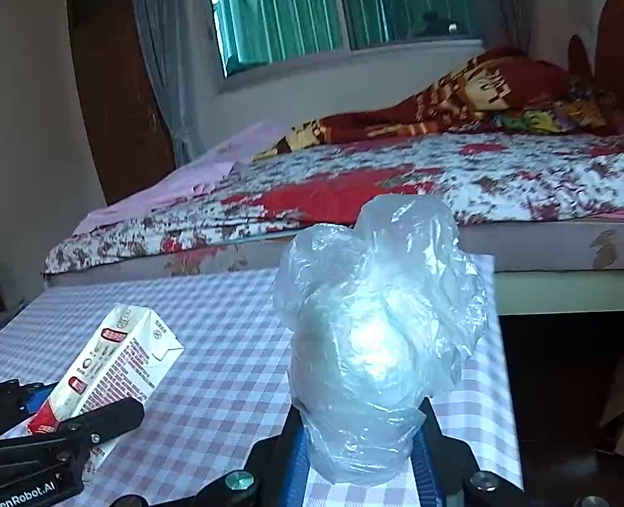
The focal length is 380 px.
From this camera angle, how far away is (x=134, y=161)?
245.8cm

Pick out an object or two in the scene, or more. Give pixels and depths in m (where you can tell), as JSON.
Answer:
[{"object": "floral cover", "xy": [477, 178], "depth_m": 0.622}, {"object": "crumpled clear plastic bag", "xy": [377, 331]}, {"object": "pink checked cloth", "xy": [207, 356], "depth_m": 0.459}]

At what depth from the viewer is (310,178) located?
87.7 cm

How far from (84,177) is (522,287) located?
317.5 centimetres

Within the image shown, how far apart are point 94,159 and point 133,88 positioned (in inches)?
27.98

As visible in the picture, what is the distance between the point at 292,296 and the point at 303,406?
0.035m

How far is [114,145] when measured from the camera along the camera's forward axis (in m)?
2.459

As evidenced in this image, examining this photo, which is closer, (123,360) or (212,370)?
(123,360)

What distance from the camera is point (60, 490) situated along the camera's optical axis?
0.110m

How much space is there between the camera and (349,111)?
1975mm

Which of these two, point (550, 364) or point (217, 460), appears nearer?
point (217, 460)

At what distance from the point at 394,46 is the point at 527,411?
1877 mm

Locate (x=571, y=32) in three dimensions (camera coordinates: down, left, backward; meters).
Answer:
(-1.186, -1.210, -1.298)

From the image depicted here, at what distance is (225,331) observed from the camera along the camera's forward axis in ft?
1.660

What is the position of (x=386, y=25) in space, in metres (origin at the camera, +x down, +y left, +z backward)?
(-1.350, -0.378, -1.870)

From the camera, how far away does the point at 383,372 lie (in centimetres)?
8.6

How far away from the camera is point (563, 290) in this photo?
0.591 m

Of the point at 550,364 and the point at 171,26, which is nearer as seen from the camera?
the point at 550,364
